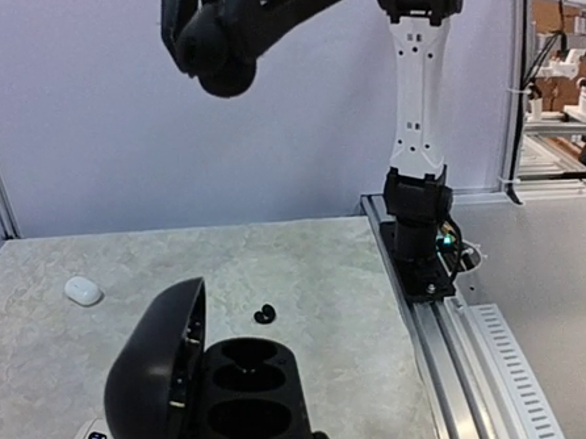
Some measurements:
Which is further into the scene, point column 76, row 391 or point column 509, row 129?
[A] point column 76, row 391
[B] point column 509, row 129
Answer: [B]
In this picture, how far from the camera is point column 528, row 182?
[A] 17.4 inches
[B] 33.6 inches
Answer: [B]
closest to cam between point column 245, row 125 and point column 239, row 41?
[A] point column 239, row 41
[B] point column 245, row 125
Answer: [A]
